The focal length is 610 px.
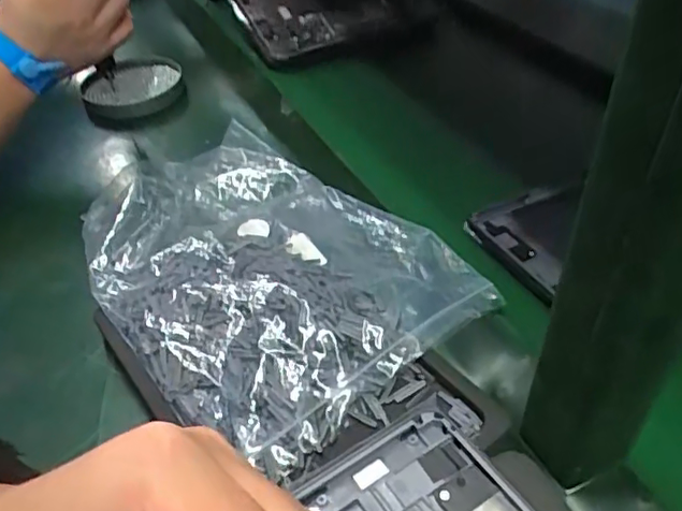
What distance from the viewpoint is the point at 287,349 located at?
0.372 metres

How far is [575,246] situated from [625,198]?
0.098 feet

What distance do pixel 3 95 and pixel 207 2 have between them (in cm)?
34.4

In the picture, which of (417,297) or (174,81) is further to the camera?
(174,81)

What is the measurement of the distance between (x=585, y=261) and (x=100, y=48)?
45.1cm

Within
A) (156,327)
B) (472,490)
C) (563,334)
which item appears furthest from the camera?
(156,327)

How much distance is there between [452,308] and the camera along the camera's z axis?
404 mm

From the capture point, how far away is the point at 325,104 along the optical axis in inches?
30.08

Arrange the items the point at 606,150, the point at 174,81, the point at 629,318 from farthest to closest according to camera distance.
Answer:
1. the point at 174,81
2. the point at 629,318
3. the point at 606,150

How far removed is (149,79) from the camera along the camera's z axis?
0.679 m

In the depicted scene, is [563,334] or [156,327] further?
[156,327]

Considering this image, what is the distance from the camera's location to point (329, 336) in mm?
379

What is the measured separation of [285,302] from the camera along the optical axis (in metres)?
0.397

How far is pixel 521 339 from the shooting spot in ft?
1.358

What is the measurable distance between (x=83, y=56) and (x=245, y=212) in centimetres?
20.3

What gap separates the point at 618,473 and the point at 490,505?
17.4cm

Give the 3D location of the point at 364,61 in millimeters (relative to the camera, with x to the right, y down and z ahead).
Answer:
(28, -226, 717)

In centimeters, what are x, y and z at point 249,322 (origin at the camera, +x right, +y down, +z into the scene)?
(-5.8, 4.3, 38.9)

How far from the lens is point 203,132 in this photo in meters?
0.671

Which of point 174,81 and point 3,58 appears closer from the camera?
point 3,58

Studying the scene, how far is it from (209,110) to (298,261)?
33.2cm

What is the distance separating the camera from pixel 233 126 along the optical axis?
571 mm

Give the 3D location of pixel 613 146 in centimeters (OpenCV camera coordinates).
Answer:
(9.9, -4.0, 22.4)
